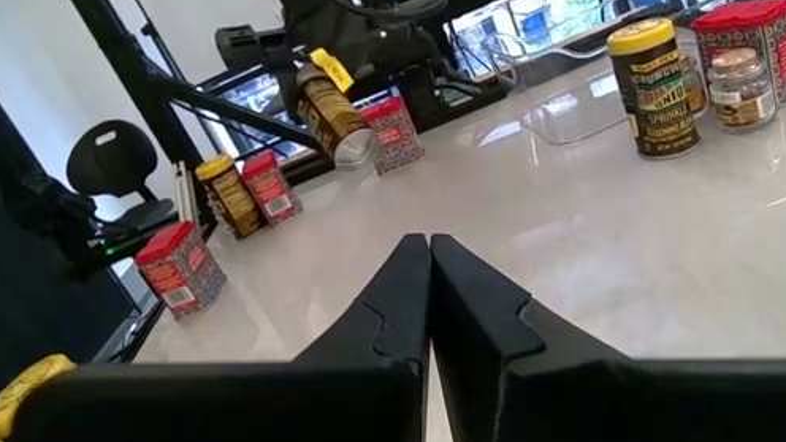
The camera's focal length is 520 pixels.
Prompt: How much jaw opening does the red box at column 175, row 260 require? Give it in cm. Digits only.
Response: 6.8

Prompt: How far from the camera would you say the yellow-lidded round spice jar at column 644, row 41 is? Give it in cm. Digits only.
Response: 39.7

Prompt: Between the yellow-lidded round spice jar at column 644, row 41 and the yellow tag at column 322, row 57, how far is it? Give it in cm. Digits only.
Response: 27.2

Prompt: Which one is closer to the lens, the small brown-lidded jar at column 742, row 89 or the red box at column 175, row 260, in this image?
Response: small brown-lidded jar

